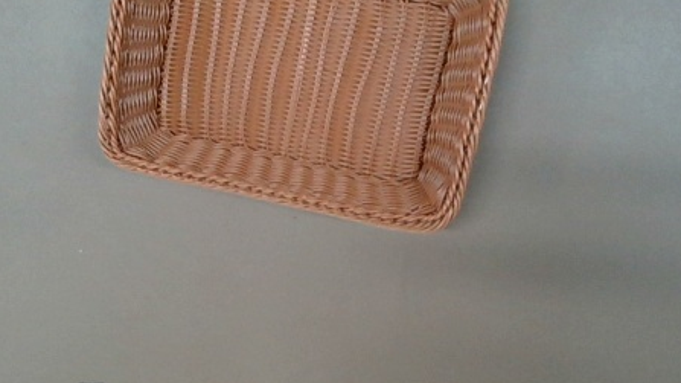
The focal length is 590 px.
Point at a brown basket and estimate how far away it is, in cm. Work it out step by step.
Pixel: (294, 63)
Edge pixels: (110, 24), (485, 103)
Size in the image = √((485 - 110)² + (103 - 24)²) = 383 px
True size ≈ 34.3 cm
Depth = focal length × true size / size in the image = 590 × 34.3 / 383 = 52.8 cm
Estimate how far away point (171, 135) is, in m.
0.60
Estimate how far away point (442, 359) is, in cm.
63.4
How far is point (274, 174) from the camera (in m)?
0.58
